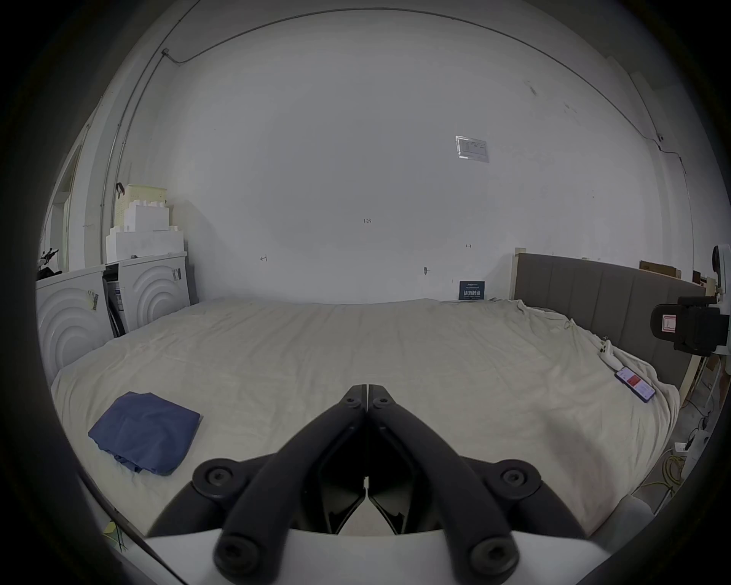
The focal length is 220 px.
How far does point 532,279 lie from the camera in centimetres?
94.9

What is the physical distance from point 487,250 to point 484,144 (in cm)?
70.9

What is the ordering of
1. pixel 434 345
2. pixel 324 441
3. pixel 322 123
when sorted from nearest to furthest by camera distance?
pixel 324 441
pixel 434 345
pixel 322 123

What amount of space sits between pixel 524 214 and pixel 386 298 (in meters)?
1.10

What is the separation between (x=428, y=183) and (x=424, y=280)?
1.877 feet

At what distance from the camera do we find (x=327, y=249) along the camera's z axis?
1213 mm

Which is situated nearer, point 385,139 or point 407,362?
point 407,362

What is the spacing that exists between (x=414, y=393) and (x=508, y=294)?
1179mm

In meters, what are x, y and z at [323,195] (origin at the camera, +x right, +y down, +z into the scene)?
(-0.244, -0.561, 1.148)

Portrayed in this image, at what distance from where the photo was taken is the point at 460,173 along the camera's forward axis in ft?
3.59

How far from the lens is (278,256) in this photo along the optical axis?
4.025 ft

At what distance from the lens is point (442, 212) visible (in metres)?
1.15

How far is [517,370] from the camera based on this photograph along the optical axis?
0.46 meters

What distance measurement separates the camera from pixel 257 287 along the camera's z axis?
1.27 metres

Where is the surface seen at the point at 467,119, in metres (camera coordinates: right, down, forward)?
(0.657, -1.130, 1.003)

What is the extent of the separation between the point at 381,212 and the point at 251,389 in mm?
1066

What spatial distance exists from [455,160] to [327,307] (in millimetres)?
1146

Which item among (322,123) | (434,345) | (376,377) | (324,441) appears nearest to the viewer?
(324,441)

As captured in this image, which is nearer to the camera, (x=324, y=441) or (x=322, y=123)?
(x=324, y=441)

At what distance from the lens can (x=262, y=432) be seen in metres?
0.30

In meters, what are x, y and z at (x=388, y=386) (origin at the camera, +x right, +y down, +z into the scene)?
(0.049, 0.211, 0.459)

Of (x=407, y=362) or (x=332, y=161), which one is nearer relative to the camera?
(x=407, y=362)

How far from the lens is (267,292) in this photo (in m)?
1.27
